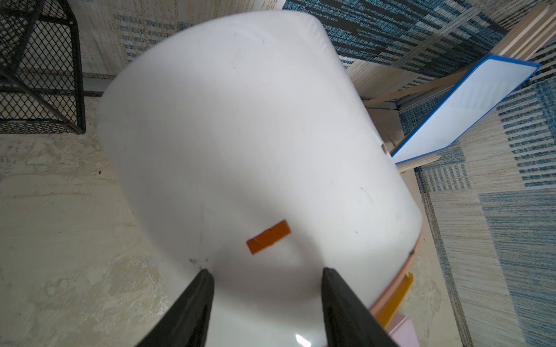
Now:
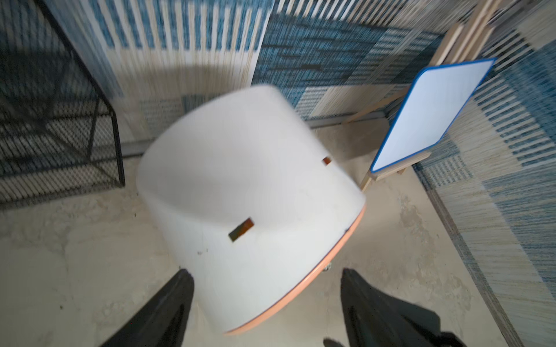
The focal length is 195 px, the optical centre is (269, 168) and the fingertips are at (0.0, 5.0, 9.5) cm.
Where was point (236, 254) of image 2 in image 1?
[257, 273]
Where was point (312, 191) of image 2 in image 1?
[368, 189]
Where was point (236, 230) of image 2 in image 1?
[260, 237]
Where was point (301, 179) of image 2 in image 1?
[357, 169]
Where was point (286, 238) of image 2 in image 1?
[338, 259]
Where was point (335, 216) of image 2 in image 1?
[398, 231]
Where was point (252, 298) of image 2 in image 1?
[269, 337]
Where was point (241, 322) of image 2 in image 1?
out of view
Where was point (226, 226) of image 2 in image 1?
[245, 227]
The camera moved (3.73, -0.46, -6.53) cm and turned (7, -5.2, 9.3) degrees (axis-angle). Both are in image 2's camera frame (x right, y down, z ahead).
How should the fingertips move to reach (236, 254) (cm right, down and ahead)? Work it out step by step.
In image 1: (257, 273)
Lens distortion: small
Corrected for the turn = (257, 273) rotated by (-7, 5.2, -9.3) degrees = (295, 305)
Parallax in x = 295 - 236 = 59 px
Pixels from centre = 295 - 269 = 26 px
Depth = (focal length · move right - pixels from centre · move ahead) / parallax = (195 · 3.73 - 26 · (-6.53)) / 59 = (727.35 - (-169.78)) / 59 = 897.13 / 59 = 15.2 cm
Right of the camera ≈ -2.5 cm
Down from the camera ≈ 6.3 cm
Offset = (right, down, depth) - fingertips = (-2.5, 6.3, 15.2) - (0.0, 5.0, 9.5) = (-2.5, 1.3, 5.7) cm
Between the fingers? no
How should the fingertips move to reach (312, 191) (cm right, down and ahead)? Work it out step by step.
In image 1: (368, 189)
Lens distortion: small
Corrected for the turn = (368, 189) rotated by (-7, 5.2, -9.3) degrees = (398, 196)
Parallax in x = 398 - 312 = 86 px
Pixels from centre = 398 - 269 = 129 px
Depth = (focal length · move right - pixels from centre · move ahead) / parallax = (195 · 3.73 - 129 · (-6.53)) / 86 = (727.35 - (-842.37)) / 86 = 1569.72 / 86 = 18.3 cm
Right of the camera ≈ 4.0 cm
Down from the camera ≈ 2.0 cm
Offset = (right, down, depth) - fingertips = (4.0, 2.0, 18.3) - (0.0, 5.0, 9.5) = (4.0, -3.0, 8.8) cm
Between the fingers? no
